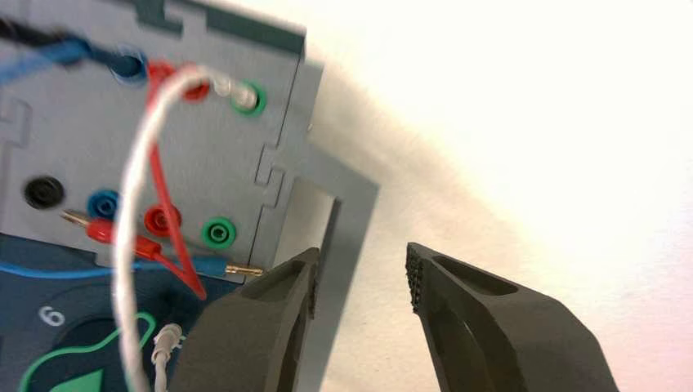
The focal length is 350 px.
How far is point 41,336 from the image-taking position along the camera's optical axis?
14.8cm

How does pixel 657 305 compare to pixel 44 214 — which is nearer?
pixel 44 214

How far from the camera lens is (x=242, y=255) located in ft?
0.488

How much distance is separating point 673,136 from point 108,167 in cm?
35.6

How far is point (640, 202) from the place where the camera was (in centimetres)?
26.1

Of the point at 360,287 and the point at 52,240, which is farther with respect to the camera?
the point at 360,287

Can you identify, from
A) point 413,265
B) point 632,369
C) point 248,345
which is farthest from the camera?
point 632,369

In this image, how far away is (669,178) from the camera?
0.851 ft

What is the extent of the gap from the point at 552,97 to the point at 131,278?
0.270 m

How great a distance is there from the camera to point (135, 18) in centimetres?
12.8

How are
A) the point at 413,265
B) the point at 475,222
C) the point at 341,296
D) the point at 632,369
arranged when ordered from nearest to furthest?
the point at 413,265 < the point at 341,296 < the point at 475,222 < the point at 632,369

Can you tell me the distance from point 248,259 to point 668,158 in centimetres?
30.6

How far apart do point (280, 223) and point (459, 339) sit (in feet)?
0.269

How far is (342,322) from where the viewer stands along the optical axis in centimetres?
25.6

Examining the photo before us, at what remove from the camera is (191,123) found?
0.137m

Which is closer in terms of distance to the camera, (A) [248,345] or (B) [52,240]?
(A) [248,345]

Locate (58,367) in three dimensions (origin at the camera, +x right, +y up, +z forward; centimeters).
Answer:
(-10.9, -6.6, 13.2)

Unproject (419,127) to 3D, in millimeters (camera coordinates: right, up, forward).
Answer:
(50, 44, 233)

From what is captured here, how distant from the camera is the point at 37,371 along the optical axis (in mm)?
131

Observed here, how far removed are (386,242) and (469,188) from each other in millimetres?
70

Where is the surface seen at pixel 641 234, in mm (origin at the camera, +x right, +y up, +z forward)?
(229, -32, 267)

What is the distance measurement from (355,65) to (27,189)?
175mm

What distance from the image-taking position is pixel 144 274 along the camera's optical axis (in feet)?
0.477
